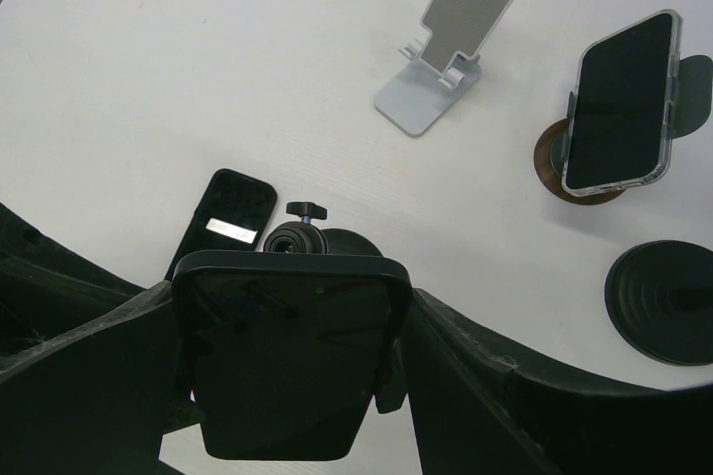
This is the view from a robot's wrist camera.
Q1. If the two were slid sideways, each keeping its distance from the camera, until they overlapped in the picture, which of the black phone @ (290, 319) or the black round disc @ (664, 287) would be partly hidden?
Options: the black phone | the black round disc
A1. the black round disc

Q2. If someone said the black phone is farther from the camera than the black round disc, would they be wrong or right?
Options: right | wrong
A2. wrong

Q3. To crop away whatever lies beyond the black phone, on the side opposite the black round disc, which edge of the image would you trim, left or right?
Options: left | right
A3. left

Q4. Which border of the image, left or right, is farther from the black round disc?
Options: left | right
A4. left

